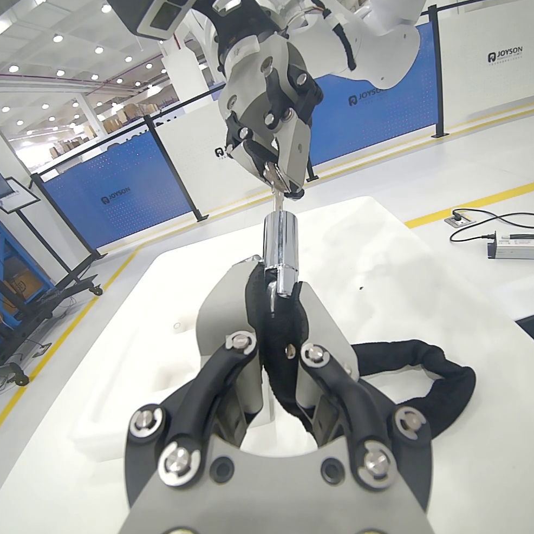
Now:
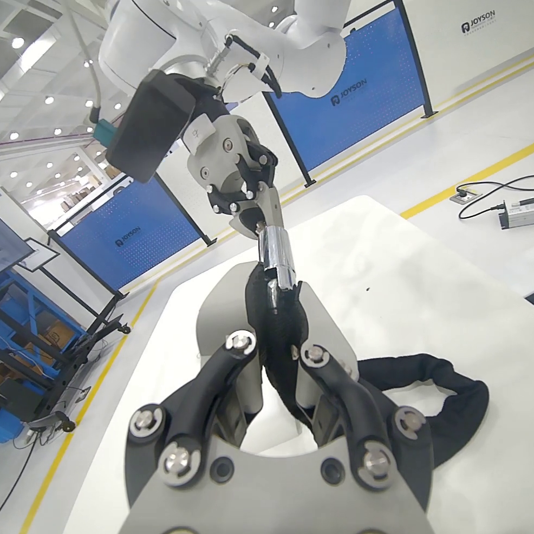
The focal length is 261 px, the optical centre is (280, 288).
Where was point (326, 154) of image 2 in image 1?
[333, 152]
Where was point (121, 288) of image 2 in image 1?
[99, 248]
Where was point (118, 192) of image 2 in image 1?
[113, 148]
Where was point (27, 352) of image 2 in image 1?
out of view
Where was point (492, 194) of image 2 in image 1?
[484, 223]
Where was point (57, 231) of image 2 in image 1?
[41, 176]
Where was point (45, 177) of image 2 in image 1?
[38, 118]
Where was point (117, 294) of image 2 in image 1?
[94, 253]
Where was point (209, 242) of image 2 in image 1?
[200, 217]
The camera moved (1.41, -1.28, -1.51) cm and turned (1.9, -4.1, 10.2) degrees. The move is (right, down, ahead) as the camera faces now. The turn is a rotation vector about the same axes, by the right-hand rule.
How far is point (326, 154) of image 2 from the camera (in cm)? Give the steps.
Same point in image 1: (333, 152)
Lens distortion: small
With the camera's turn undone = (333, 152) rotated by (-1.9, 4.1, -10.2) degrees = (327, 152)
Disparity in y = 152 - 154 = -2 px, too small to triangulate
Depth ~ 286.9 cm
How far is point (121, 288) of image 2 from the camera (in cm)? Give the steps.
Same point in image 1: (99, 248)
Lens distortion: small
With the camera's turn undone = (99, 248) rotated by (-1.9, 4.1, -10.2) degrees = (123, 288)
Disparity in x = 123 - 121 = 2 px, too small to triangulate
Depth ~ 358.9 cm
